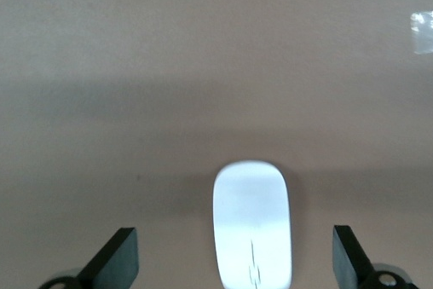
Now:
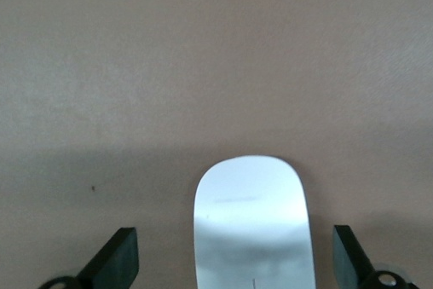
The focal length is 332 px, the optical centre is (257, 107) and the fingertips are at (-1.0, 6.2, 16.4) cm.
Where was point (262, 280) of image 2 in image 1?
[257, 241]
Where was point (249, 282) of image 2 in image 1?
[249, 244]
